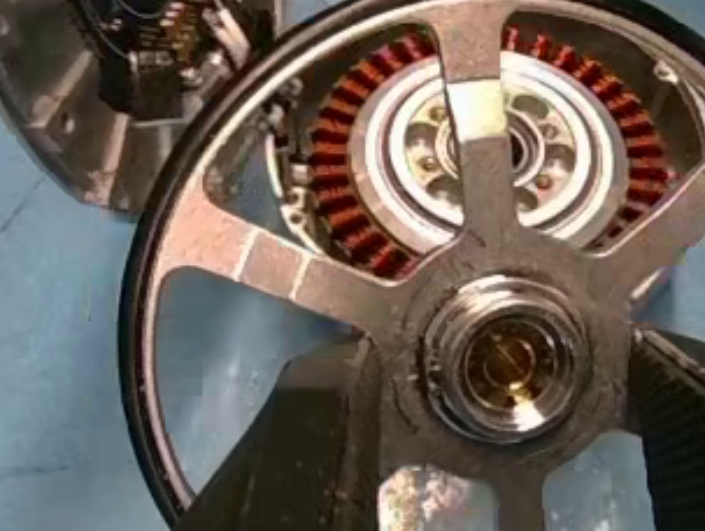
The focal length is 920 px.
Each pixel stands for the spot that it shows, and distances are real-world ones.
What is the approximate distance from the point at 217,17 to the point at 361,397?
0.113 metres

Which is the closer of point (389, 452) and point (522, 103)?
point (389, 452)

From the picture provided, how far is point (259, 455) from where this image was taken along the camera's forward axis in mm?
77

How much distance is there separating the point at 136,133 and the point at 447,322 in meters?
0.071

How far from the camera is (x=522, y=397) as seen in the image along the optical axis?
0.100 meters

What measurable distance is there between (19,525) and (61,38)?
3.89 inches

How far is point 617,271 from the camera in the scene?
102 millimetres

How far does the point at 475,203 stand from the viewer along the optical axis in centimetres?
10.4

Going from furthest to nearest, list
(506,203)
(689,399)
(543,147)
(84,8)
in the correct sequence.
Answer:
(543,147)
(84,8)
(506,203)
(689,399)

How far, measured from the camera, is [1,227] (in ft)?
0.717

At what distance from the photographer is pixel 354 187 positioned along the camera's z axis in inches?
7.23

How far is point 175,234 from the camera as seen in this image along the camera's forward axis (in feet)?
0.409

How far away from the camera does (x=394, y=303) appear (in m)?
0.103

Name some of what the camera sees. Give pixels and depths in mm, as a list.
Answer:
- rotor (501,369): 100 mm

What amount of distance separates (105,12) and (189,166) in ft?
0.120

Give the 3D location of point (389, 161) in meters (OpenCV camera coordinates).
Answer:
(0.008, -0.020, 0.184)

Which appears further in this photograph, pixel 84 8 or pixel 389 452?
pixel 84 8

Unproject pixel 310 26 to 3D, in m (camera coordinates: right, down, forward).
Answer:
(-0.006, -0.033, 0.130)
